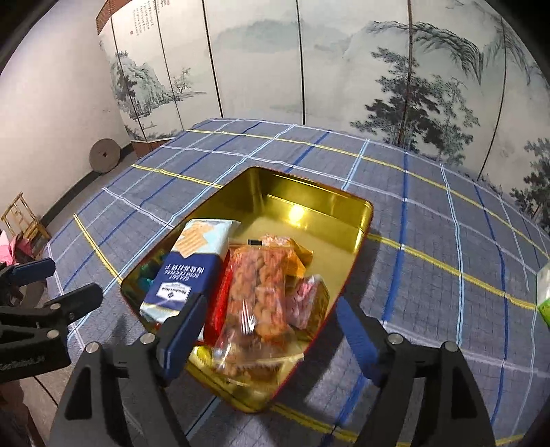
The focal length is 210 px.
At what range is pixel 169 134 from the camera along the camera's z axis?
1.446 m

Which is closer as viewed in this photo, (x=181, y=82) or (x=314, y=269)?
(x=314, y=269)

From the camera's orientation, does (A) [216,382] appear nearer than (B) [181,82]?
Yes

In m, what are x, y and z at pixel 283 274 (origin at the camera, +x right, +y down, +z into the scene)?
(0.010, 0.027, 0.157)

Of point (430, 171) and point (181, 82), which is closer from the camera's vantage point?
point (430, 171)

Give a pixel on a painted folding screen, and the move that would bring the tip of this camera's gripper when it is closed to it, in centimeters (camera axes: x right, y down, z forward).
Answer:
(309, 69), offset (17.8, -81.4, 60.3)

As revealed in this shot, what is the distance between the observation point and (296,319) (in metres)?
0.155

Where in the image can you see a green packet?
(543, 292)

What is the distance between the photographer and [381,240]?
24.0cm

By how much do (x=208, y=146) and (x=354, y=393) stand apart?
545 millimetres

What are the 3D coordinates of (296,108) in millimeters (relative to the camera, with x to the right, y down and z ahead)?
(128, -660, 927)

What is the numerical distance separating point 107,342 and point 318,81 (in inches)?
43.74

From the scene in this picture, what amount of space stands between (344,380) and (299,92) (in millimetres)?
1096

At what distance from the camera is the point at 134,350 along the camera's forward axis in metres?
0.061

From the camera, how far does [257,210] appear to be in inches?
11.59

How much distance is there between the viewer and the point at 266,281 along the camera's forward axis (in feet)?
0.492

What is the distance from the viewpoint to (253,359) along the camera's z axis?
0.118m

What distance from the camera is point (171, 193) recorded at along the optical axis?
0.348 m

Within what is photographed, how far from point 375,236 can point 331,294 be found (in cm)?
10.3
